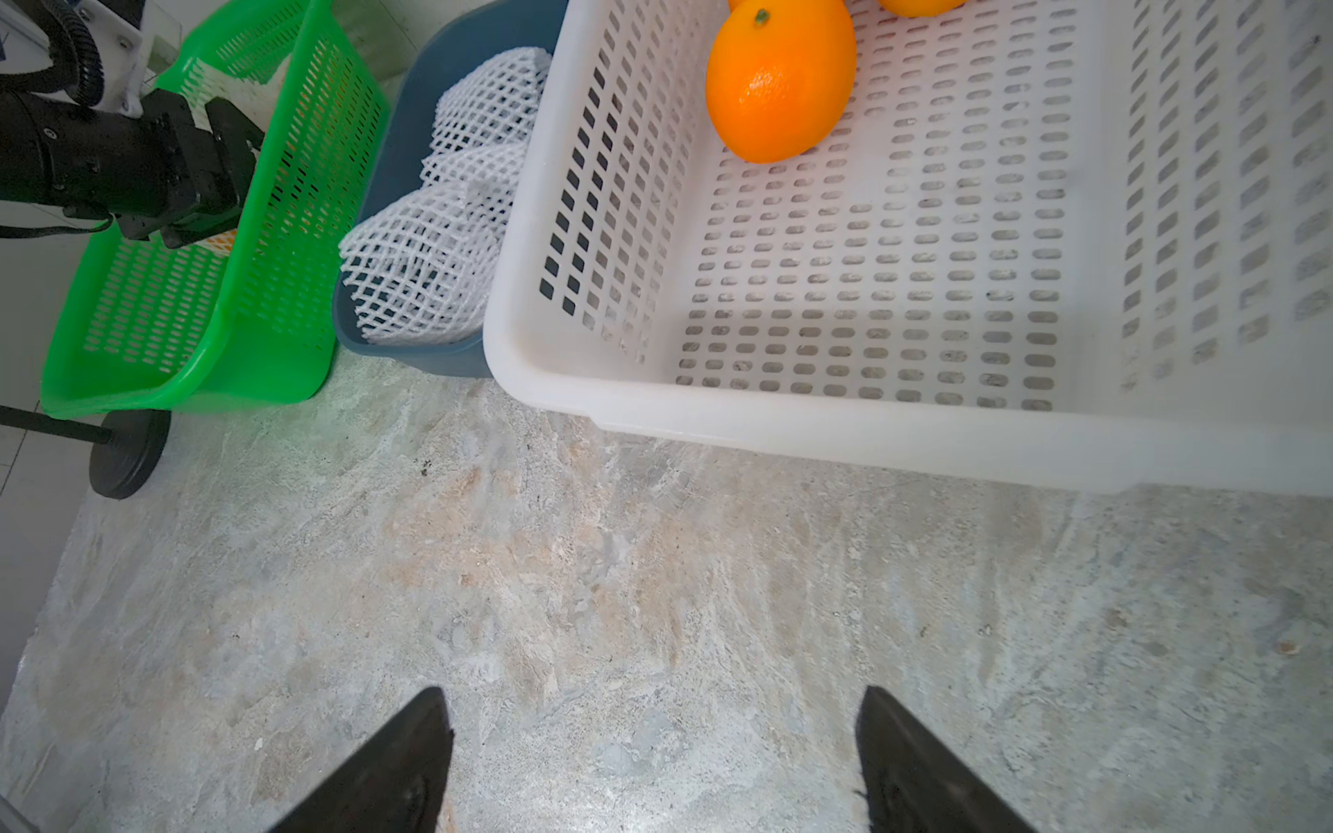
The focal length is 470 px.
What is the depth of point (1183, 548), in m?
0.18
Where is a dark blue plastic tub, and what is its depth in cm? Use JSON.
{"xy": [479, 44], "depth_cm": 34.5}
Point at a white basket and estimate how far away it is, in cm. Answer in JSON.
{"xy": [1025, 287], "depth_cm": 21.1}
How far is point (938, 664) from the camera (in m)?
0.20
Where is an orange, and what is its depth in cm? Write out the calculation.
Location: (780, 82)
Edges: (706, 81), (854, 81)
Span in the image = 854 - 706 = 148 px
Physical span ~ 7.4 cm
Depth = focal length * physical span / span in the image = 470 * 7.4 / 148 = 23.5 cm
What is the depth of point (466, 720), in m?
0.28
